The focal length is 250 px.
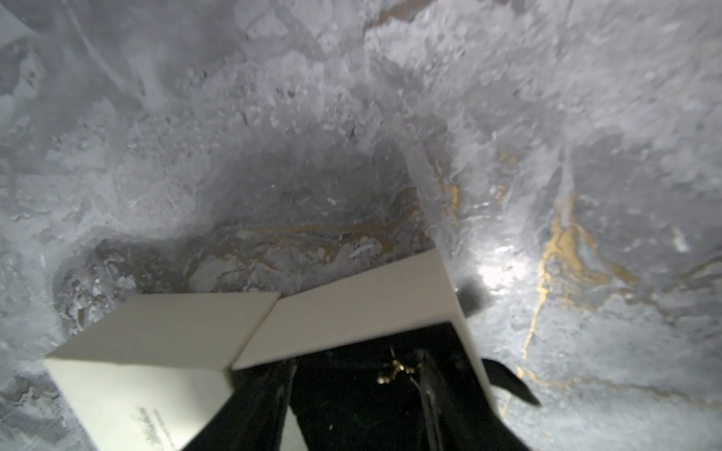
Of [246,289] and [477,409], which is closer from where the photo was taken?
[477,409]

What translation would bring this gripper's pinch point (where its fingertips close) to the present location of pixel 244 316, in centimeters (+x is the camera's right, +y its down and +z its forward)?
(-4.2, -1.4, 0.1)

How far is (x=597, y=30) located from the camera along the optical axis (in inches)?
2.45

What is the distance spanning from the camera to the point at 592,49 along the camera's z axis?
0.208 ft

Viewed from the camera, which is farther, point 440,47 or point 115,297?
point 115,297

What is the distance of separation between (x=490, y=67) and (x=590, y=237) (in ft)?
0.18

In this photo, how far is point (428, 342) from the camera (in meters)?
0.07

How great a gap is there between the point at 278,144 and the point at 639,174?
10.6 cm

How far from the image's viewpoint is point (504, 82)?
0.225ft

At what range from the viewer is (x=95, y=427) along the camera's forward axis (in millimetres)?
99

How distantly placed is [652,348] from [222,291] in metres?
0.16

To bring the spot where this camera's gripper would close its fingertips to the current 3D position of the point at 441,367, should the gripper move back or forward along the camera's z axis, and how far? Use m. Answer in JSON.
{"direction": "back", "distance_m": 0.020}

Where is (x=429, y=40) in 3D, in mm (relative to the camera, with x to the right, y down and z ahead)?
(20, -45, 70)

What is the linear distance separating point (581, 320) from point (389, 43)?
0.336 ft

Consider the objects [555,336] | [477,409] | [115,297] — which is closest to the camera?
[477,409]

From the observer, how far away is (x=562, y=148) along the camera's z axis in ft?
0.23

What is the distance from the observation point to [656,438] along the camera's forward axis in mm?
91

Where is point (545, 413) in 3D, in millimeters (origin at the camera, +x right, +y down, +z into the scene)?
(73, 72, 98)

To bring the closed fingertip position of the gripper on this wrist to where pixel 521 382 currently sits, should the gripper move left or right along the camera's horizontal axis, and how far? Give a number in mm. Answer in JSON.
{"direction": "right", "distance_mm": 62}

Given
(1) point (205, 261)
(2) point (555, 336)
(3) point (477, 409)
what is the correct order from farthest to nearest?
(1) point (205, 261) → (2) point (555, 336) → (3) point (477, 409)

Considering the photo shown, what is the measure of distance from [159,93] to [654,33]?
144mm

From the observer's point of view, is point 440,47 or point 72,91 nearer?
point 440,47

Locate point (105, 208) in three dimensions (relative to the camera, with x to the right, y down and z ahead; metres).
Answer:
(-0.110, -0.002, 0.111)

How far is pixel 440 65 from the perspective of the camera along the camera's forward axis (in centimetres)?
7.1

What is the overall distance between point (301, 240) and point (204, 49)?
6.7cm

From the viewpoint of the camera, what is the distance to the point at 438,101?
7.3 centimetres

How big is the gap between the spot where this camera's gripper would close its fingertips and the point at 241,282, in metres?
0.06
